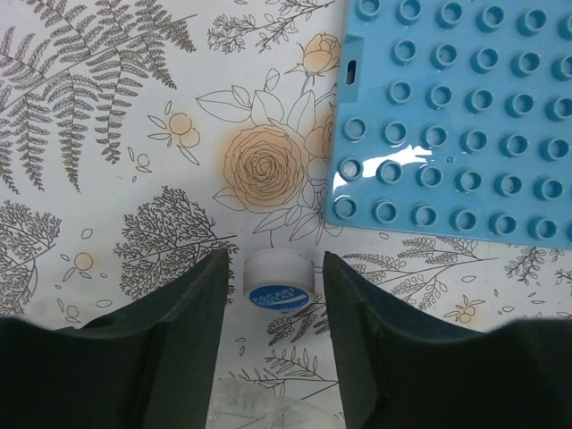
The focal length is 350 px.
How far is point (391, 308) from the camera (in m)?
0.09
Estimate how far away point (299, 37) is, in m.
0.16
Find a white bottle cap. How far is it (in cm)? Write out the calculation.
Position in the image: (279, 274)
Edges: (243, 280), (314, 280)
Size in the image = 314 - 243 = 71 px
Actual size: about 2.9 cm
Distance from the camera = focal length * actual size / size in the image = 350 * 2.9 / 71 = 14.3 cm
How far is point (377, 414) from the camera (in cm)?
7.3
